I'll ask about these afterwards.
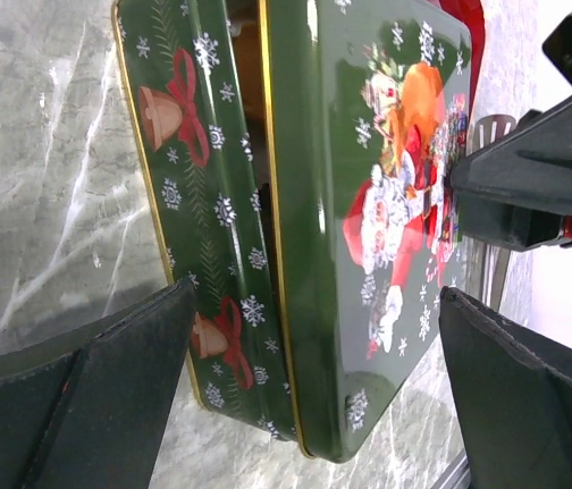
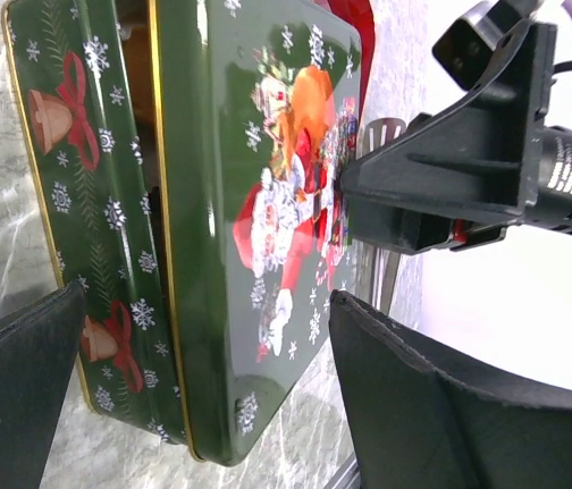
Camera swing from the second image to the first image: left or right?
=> left
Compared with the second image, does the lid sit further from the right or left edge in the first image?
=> left
